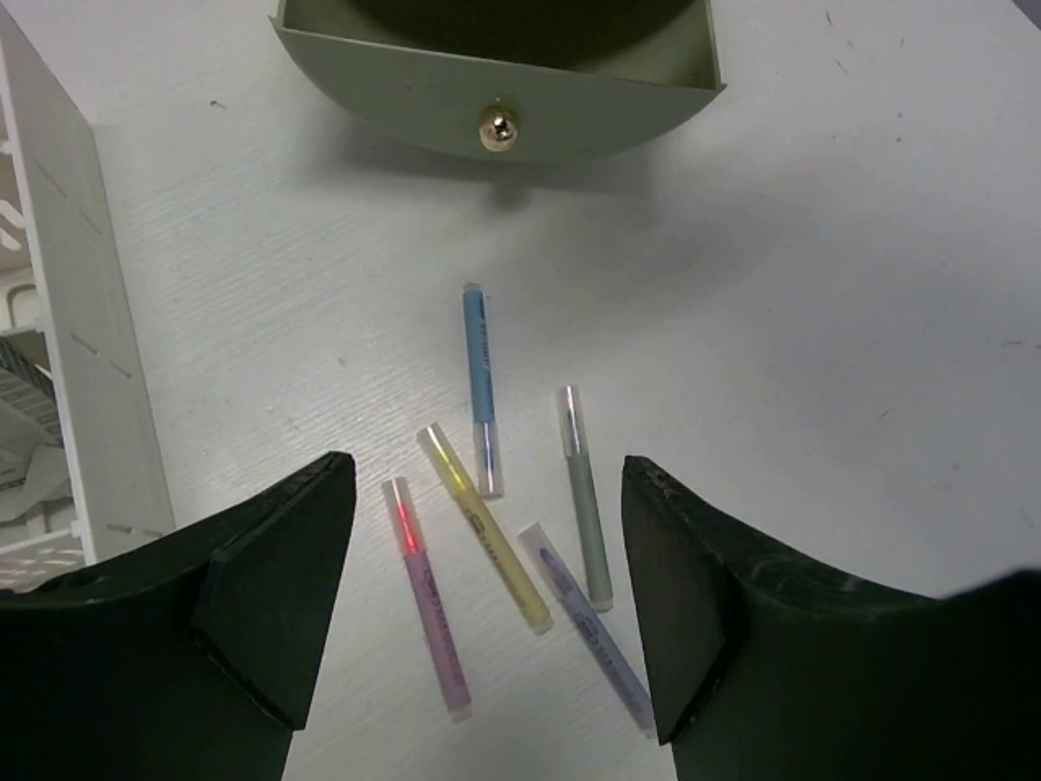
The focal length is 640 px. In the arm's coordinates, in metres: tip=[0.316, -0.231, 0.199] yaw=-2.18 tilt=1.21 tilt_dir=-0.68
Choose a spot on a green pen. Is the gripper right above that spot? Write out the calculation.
Green pen: at (576, 448)
Where the gripper would land: (434, 544)
Error right in the picture: about 0.074 m
Error up in the picture: about 0.051 m
Picture right, in the arm's axes = (cos(yaw), sin(yaw)) = (cos(-2.18), sin(-2.18)) = (-0.572, -0.820)
Picture up, in the arm's axes = (-sin(yaw), cos(yaw)) = (0.820, -0.572)
Move = error right * picture right + error up * picture up = 0.074 * (-0.572, -0.820) + 0.051 * (0.820, -0.572) = (-0.001, -0.090) m
Goal = tip + move = (0.316, -0.231) + (-0.001, -0.090) = (0.315, -0.321) m
Length of the move = sqrt((-0.001)^2 + (-0.090)^2) = 0.090 m
Lined up (within 0.02 m)? 0.090 >= 0.02, so no
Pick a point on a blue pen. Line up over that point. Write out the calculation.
Blue pen: at (485, 431)
Where the gripper would land: (434, 544)
Error right in the picture: about 0.024 m
Error up in the picture: about 0.058 m
Picture right, in the arm's axes = (cos(yaw), sin(yaw)) = (cos(-2.18), sin(-2.18)) = (-0.572, -0.820)
Picture up, in the arm's axes = (-sin(yaw), cos(yaw)) = (0.820, -0.572)
Move = error right * picture right + error up * picture up = 0.024 * (-0.572, -0.820) + 0.058 * (0.820, -0.572) = (0.034, -0.053) m
Goal = tip + move = (0.316, -0.231) + (0.034, -0.053) = (0.350, -0.284) m
Length of the move = sqrt(0.034^2 + (-0.053)^2) = 0.063 m
Lined up already (within 0.02 m)? 0.063 >= 0.02, so no
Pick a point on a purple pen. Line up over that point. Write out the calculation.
Purple pen: at (396, 488)
Where the gripper would land: (434, 544)
Error right in the picture: about -0.021 m
Error up in the picture: about 0.027 m
Picture right, in the arm's axes = (cos(yaw), sin(yaw)) = (cos(-2.18), sin(-2.18)) = (-0.572, -0.820)
Picture up, in the arm's axes = (-sin(yaw), cos(yaw)) = (0.820, -0.572)
Move = error right * picture right + error up * picture up = -0.021 * (-0.572, -0.820) + 0.027 * (0.820, -0.572) = (0.034, 0.002) m
Goal = tip + move = (0.316, -0.231) + (0.034, 0.002) = (0.350, -0.229) m
Length of the move = sqrt(0.034^2 + 0.002^2) = 0.034 m
Lined up already (within 0.02 m)? 0.034 >= 0.02, so no
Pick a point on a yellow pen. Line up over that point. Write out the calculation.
Yellow pen: at (431, 438)
Where the gripper would land: (434, 544)
Error right in the picture: about -0.004 m
Error up in the picture: about 0.053 m
Picture right, in the arm's axes = (cos(yaw), sin(yaw)) = (cos(-2.18), sin(-2.18)) = (-0.572, -0.820)
Picture up, in the arm's axes = (-sin(yaw), cos(yaw)) = (0.820, -0.572)
Move = error right * picture right + error up * picture up = -0.004 * (-0.572, -0.820) + 0.053 * (0.820, -0.572) = (0.046, -0.027) m
Goal = tip + move = (0.316, -0.231) + (0.046, -0.027) = (0.362, -0.258) m
Length of the move = sqrt(0.046^2 + (-0.027)^2) = 0.053 m
Lined up already (within 0.02 m)? 0.053 >= 0.02, so no
